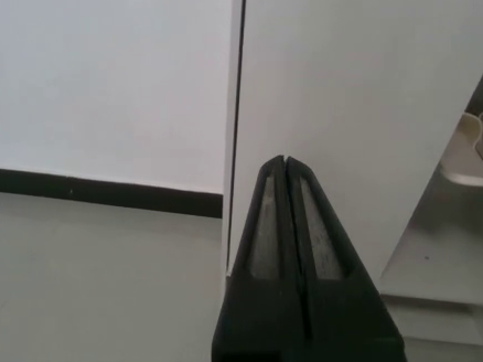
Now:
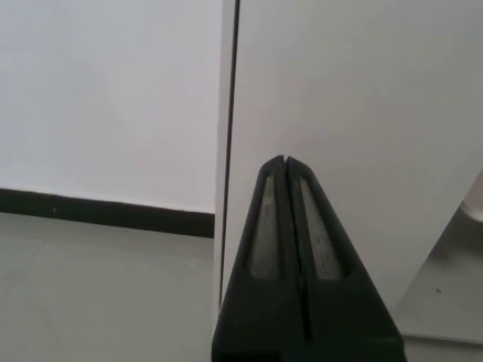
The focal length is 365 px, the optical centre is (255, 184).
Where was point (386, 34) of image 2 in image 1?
[370, 14]
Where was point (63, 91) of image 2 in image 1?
[83, 78]
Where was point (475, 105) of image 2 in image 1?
[446, 74]
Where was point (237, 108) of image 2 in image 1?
[247, 78]
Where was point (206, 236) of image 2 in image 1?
[215, 216]
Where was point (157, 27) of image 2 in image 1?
[170, 18]
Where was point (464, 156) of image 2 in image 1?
[439, 119]
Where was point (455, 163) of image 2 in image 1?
[432, 126]
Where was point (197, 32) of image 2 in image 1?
[207, 22]
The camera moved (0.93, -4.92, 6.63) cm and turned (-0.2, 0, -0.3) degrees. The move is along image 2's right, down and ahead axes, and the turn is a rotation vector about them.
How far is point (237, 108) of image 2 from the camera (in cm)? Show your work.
Match in image 1: (247, 78)
Lens distortion: small
With the camera's turn undone = (247, 78) rotated by (0.2, 0, 0.3) degrees = (248, 77)
Shift in y = 77 − 108 = -31 px
Pixels from centre = 77 − 184 = -107 px
Depth = (focal length × move down − pixels from centre × move ahead) ÷ shift = (365 × (-4.92) − (-107) × 6.63) ÷ (-31) = (-1795.8 − (-709.41)) ÷ (-31) = -1086.39 ÷ (-31) = 35.0 cm
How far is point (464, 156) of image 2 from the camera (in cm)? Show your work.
Match in image 1: (439, 119)
Lens distortion: small
With the camera's turn undone = (439, 119) rotated by (0.2, 0, 0.3) degrees = (439, 119)
Shift in y = 119 − 156 = -37 px
Pixels from centre = 119 − 184 = -65 px
Depth = (focal length × move down − pixels from centre × move ahead) ÷ shift = (365 × (-4.92) − (-65) × 6.63) ÷ (-37) = (-1795.8 − (-430.95)) ÷ (-37) = -1364.85 ÷ (-37) = 36.9 cm
